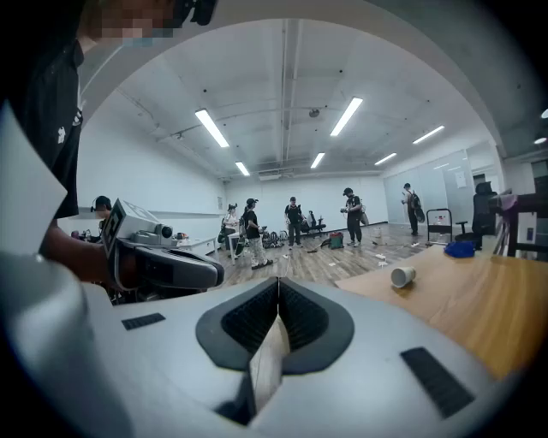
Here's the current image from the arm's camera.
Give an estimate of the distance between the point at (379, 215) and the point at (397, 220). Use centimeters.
Roughly 99.6cm
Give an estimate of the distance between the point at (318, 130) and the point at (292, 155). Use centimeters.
Roughly 159.2cm
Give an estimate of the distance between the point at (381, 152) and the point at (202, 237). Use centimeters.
Roughly 819.1cm
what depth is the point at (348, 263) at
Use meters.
Roughly 2.186m
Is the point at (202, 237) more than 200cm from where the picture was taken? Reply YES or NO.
YES
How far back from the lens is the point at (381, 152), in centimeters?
Roughly 478.9cm
